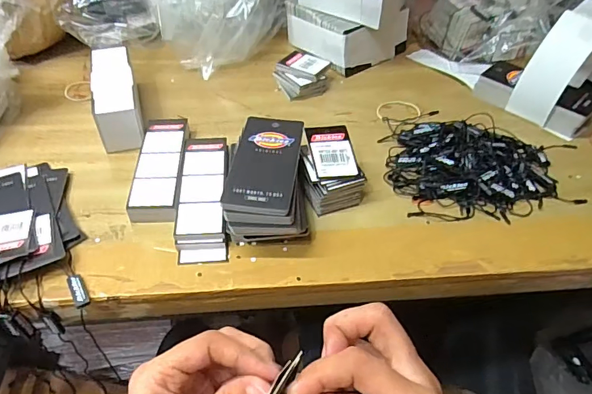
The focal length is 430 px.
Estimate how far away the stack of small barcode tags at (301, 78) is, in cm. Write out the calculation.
Opposite edges: (272, 75), (327, 75)
Actual size ≈ 6.1 cm
Size in pixels = 327 - 272 = 55 px
Distance = focal length · actual size / size in pixels = 430 · 6.1 / 55 = 47.7 cm
